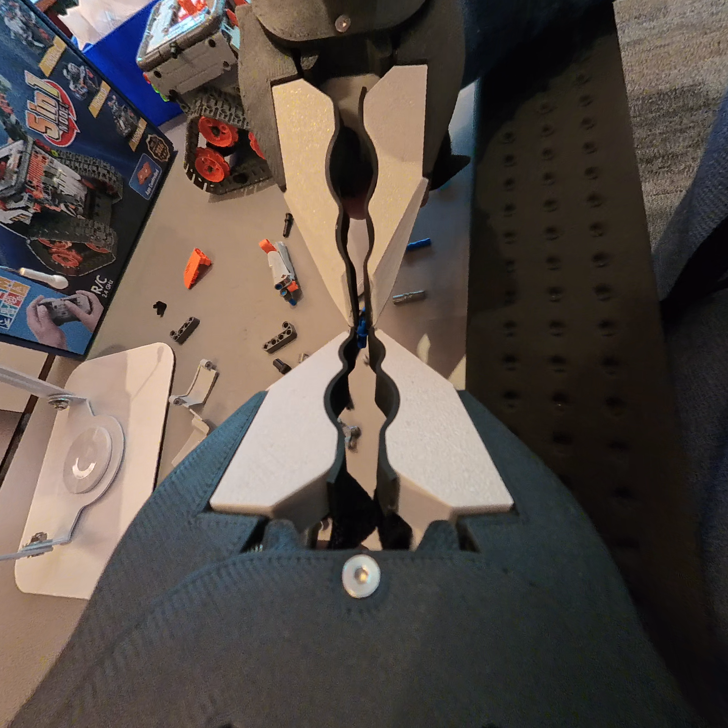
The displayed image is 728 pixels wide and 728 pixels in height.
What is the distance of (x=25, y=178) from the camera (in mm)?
306

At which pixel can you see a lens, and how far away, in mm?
(98, 453), 291 mm

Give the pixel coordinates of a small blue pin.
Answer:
(361,329)

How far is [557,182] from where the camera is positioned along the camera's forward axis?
201mm

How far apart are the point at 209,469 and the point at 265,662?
0.040m

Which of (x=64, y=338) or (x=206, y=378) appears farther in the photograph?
(x=64, y=338)

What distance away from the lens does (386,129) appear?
12.3cm

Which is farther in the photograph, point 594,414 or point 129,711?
point 594,414

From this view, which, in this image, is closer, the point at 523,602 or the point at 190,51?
the point at 523,602

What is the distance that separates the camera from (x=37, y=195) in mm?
315

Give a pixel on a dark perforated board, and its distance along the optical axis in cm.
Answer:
[559,315], 17.6 cm

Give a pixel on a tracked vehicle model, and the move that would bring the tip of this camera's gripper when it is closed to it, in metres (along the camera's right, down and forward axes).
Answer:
(212,130), offset (-0.154, -0.222, 0.159)

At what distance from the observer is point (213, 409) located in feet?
0.897

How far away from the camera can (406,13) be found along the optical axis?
11.2 cm

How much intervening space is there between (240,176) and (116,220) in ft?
0.561

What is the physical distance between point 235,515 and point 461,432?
56 mm

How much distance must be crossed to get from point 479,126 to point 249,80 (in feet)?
0.631

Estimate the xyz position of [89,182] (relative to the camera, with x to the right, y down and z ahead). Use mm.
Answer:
(-316, -209, 351)

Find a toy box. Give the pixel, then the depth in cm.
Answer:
(59, 177), 32.8 cm

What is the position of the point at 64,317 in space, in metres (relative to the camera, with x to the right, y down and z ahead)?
(-0.337, -0.052, 0.343)

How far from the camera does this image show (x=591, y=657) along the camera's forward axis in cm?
4.1

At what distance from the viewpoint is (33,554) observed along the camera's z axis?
25.4 centimetres
